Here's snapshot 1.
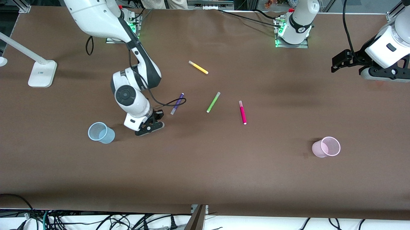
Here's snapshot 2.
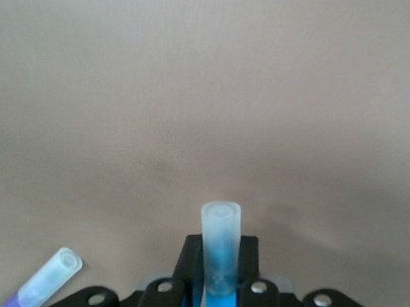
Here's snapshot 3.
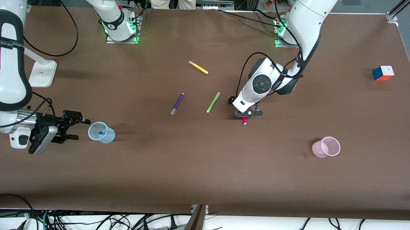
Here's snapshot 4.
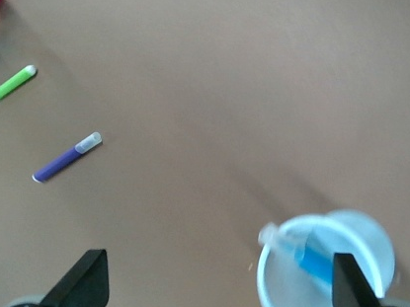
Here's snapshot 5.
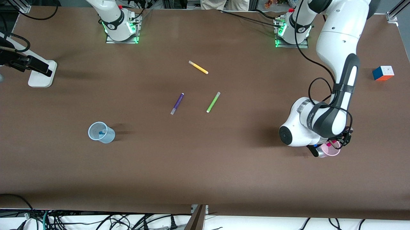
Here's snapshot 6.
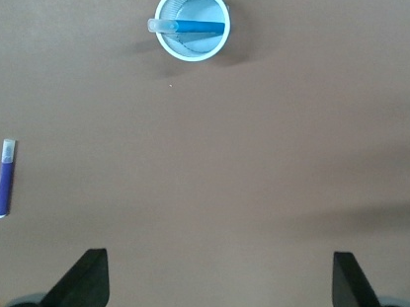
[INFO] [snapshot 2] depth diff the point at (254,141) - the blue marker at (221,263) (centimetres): 5
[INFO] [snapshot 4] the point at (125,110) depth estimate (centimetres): 50
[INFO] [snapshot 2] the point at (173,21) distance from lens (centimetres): 20
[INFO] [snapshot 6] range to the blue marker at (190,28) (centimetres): 48
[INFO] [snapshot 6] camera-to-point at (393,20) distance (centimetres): 50
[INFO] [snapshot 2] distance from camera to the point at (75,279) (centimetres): 23
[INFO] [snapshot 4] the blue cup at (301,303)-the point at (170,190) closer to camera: blue cup at (301,303)
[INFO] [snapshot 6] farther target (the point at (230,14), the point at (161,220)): point at (161,220)
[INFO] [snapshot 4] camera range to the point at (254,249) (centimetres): 39
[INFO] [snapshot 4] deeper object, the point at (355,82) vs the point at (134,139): point at (134,139)
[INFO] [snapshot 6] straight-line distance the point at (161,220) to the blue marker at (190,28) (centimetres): 31
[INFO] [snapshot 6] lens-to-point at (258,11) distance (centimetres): 52
